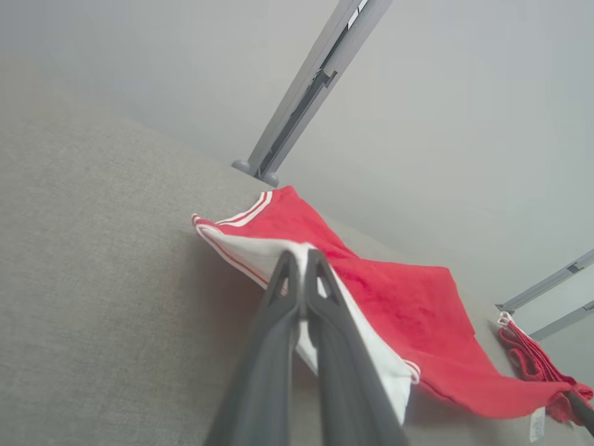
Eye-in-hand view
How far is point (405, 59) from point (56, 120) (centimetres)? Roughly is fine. 58 cm
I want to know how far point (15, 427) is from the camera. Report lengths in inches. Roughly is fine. 5 in
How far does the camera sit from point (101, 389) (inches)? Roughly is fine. 6 in
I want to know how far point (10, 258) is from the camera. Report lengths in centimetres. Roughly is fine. 18 cm
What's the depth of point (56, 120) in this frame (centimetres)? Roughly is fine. 30 cm
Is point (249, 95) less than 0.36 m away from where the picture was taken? No
